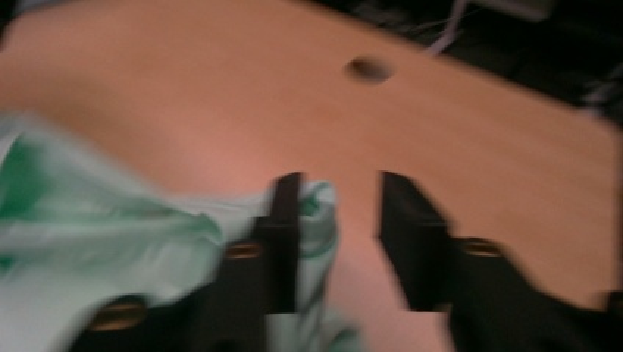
<question>Of the surface at <275, 60> and the surface at <185, 184>, which lies nearer to the camera?</question>
<answer>surface at <185, 184></answer>
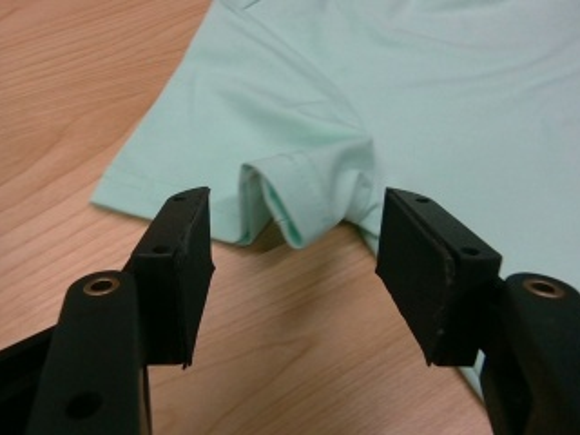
<question>Of the surface at <461, 348> and the surface at <280, 396>, which lies nearer to the camera?</question>
<answer>surface at <461, 348></answer>
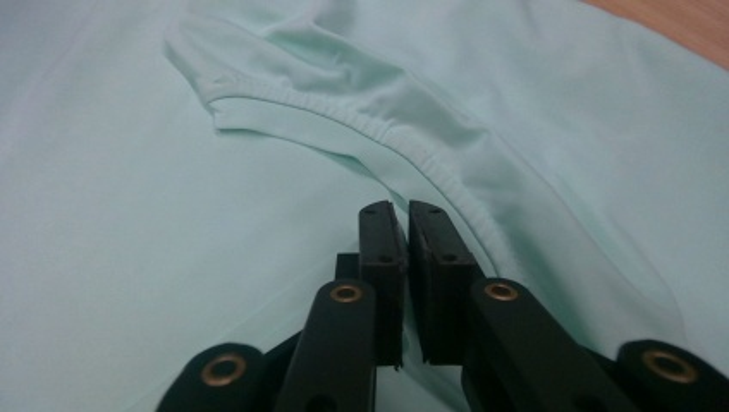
<question>Of the stitched hem @ <404, 143> and the surface at <704, 86>, which lies nearer to the camera?</question>
<answer>stitched hem @ <404, 143></answer>
